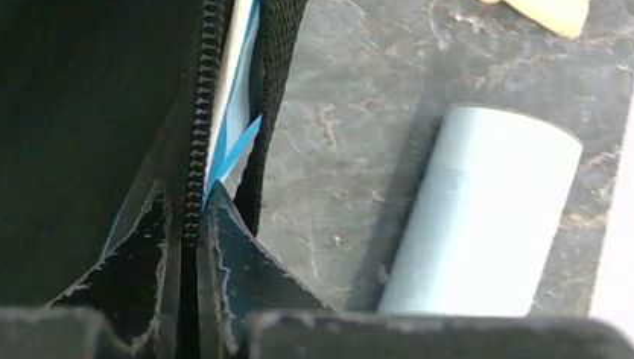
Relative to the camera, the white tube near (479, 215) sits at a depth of 12.9in.
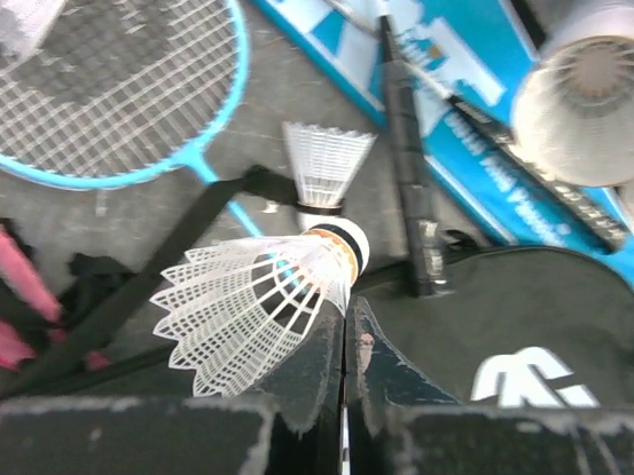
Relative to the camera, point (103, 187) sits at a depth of 12.4in.
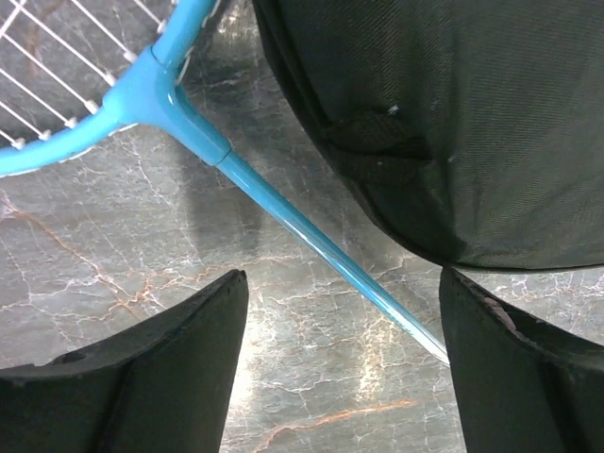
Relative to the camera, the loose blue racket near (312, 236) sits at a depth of 5.7in.
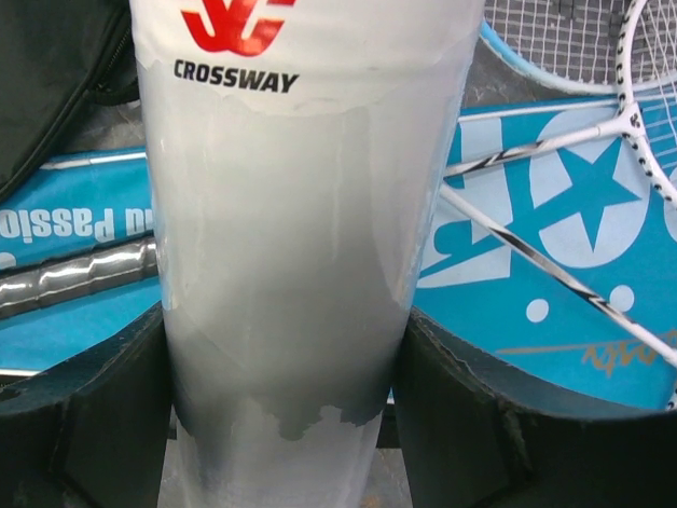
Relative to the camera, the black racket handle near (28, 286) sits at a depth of 8.4in.
